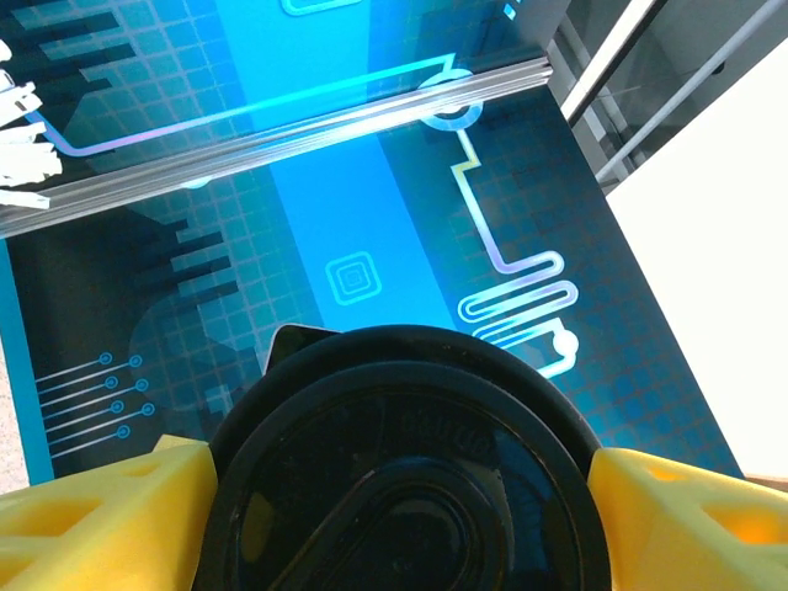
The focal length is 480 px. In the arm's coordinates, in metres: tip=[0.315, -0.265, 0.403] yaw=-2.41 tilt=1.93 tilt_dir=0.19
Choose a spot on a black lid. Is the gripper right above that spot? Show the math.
Black lid: at (395, 470)
Spot straight below the gripper: (400, 470)
Gap right in the picture: about 0.002 m
Gap up in the picture: about -0.010 m
Picture right, in the arm's axes = (cos(yaw), sin(yaw)) = (cos(-2.41), sin(-2.41)) = (-0.744, -0.668)
Picture up, in the arm's axes = (-sin(yaw), cos(yaw)) = (0.668, -0.744)
Move = gap right * picture right + gap up * picture up = 0.002 * (-0.744, -0.668) + (-0.010) * (0.668, -0.744) = (-0.008, 0.006) m
Target = tip + move = (0.315, -0.265) + (-0.008, 0.006) = (0.307, -0.259) m
Distance to move = sqrt((-0.008)^2 + 0.006^2) = 0.010 m
Lined up (within 0.02 m)? 0.010 < 0.02, so yes
